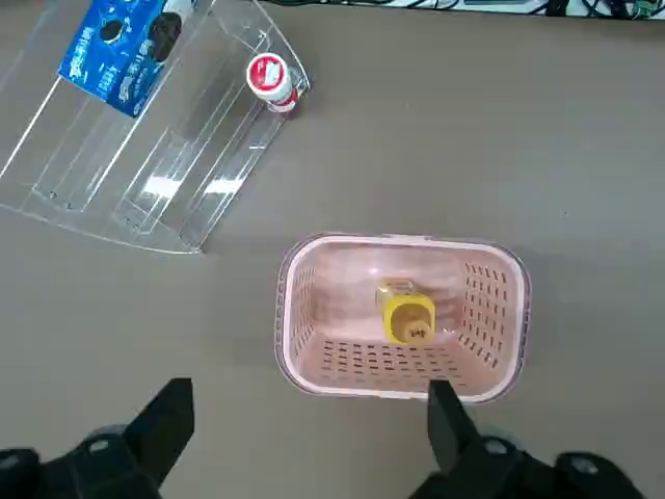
Q: Estimate the distance between the camera and the point at column 615, row 378. A rough figure will do.
A: 66 cm.
Q: how far away is the point at column 511, row 175 from the camera in this shot
A rough figure will do.
A: 63 cm.
Q: I'd like the distance from the camera to the point at column 309, row 474. A rough figure will do.
A: 68 cm.
Q: distance from camera to the point at column 328, row 282? A rough figure will do.
A: 65 cm.
Q: The point at column 444, row 128 — depth? A rough figure will do.
A: 63 cm.
Q: What's the length of the vector from the point at column 328, row 282 to the point at column 527, row 372? A rough figure will do.
A: 36 cm.
